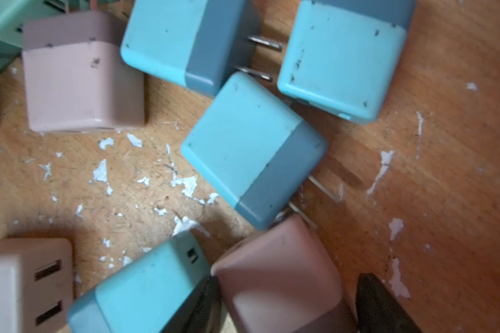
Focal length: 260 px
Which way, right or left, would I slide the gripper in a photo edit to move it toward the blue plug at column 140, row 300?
left
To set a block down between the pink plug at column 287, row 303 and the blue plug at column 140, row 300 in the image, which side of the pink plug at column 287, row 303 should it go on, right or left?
left
